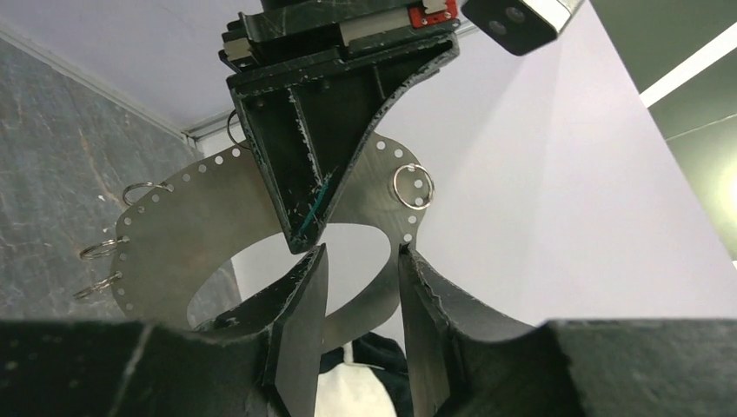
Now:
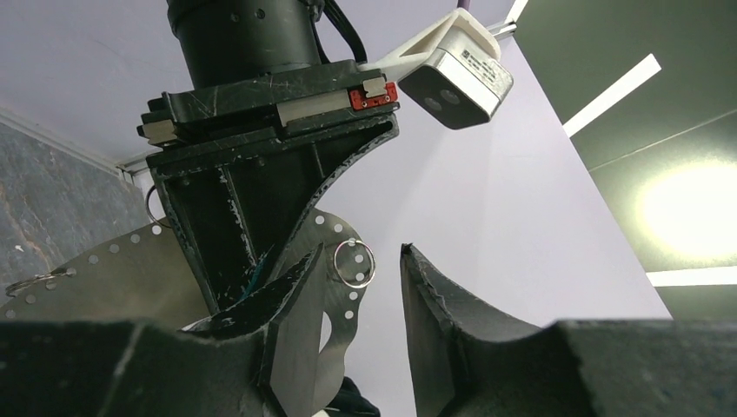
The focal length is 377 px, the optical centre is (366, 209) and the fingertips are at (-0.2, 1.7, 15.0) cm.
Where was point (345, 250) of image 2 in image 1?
[405, 175]
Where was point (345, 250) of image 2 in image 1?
[405, 175]
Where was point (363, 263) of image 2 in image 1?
[422, 188]
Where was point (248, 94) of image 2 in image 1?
[314, 13]
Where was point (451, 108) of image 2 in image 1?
[516, 29]
